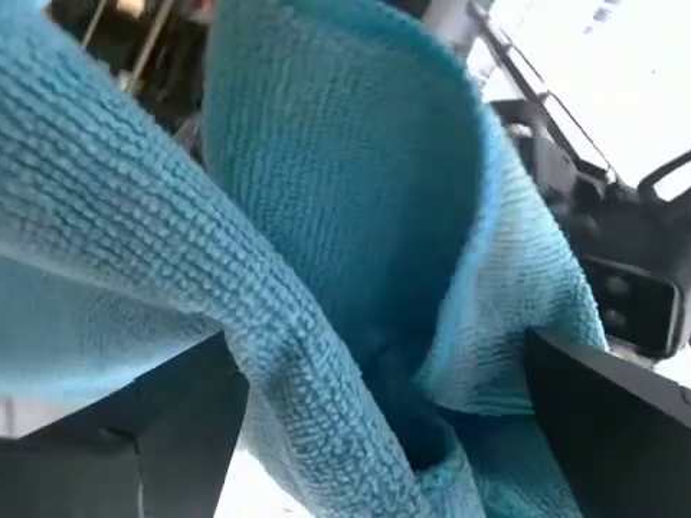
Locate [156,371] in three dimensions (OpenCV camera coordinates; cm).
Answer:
(-3.2, 1.9, 7.8)

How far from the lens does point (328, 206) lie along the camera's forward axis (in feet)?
0.34

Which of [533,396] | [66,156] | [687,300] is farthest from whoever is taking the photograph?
[687,300]

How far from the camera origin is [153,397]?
2.68 inches

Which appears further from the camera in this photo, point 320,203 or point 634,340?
point 634,340

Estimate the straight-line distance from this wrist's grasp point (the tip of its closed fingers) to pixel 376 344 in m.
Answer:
0.003

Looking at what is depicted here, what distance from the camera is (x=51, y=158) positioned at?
71 mm

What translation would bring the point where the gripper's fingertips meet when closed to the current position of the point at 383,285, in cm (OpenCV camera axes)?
(-0.1, -1.3, 0.0)

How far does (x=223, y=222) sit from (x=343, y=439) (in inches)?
1.77

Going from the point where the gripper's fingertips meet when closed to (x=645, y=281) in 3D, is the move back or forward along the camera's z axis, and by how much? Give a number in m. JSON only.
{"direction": "forward", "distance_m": 0.084}

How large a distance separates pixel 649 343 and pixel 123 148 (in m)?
0.22

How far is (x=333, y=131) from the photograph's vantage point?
100mm

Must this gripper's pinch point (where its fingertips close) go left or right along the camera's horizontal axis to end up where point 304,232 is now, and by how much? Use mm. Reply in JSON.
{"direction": "left", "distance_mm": 19}

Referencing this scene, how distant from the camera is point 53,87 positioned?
0.07 m

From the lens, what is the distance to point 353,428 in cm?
8.6

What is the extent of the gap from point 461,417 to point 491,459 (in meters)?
0.01

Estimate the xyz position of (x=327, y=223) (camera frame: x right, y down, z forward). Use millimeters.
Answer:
(-4, -8, 102)

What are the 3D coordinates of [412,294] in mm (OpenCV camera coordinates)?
(16, 8, 111)

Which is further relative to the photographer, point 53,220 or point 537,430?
point 537,430

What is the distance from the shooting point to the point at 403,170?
0.341 ft

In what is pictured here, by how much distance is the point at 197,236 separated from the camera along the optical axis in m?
0.08

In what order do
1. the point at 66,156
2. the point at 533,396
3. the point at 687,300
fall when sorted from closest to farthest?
the point at 66,156 → the point at 533,396 → the point at 687,300

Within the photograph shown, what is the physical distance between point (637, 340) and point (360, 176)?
171mm

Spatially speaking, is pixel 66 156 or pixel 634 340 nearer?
pixel 66 156

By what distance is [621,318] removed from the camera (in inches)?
8.13

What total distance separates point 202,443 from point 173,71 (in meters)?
0.43

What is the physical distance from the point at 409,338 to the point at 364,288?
1.7 cm
